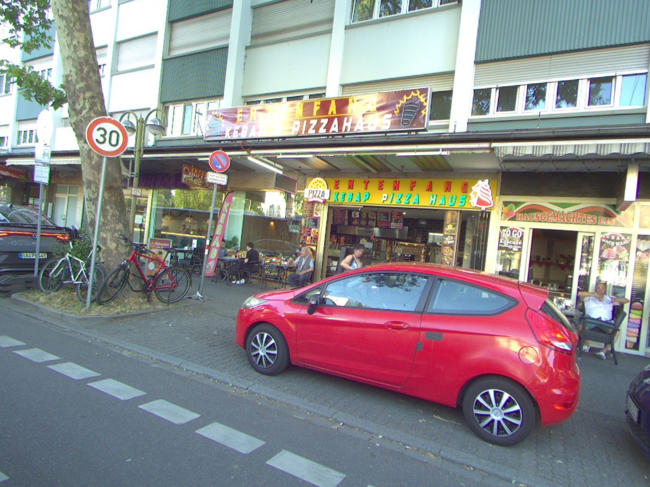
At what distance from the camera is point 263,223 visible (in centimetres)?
1388

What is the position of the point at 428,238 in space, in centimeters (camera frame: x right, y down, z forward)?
(402, -20, 1561)

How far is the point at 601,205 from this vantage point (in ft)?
26.4

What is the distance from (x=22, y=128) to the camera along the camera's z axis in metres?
19.6

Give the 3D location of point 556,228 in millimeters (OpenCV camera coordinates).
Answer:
(4807, -295, 8399)

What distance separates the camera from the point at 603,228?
315 inches

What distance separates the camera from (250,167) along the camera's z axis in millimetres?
11770

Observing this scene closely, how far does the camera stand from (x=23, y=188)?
20.1 m

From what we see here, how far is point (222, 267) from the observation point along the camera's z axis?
38.7 feet

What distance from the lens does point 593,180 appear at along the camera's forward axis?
811cm

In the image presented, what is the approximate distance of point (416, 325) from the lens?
384 centimetres

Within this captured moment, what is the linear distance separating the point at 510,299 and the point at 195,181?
395 inches

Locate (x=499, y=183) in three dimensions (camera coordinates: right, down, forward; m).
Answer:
(3.86, -1.28, 8.98)

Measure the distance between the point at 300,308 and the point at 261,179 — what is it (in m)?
8.42

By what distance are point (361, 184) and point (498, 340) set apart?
24.3 feet

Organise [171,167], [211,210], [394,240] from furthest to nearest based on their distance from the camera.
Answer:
[211,210], [394,240], [171,167]

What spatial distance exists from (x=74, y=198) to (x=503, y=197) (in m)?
17.3

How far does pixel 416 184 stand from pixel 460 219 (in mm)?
1339

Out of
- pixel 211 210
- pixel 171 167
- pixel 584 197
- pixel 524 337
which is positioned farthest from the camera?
pixel 211 210

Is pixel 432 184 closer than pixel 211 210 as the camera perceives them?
Yes

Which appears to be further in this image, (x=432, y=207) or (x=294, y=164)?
(x=294, y=164)

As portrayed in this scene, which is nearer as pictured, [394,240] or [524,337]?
[524,337]

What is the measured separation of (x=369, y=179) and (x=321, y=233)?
1923 mm
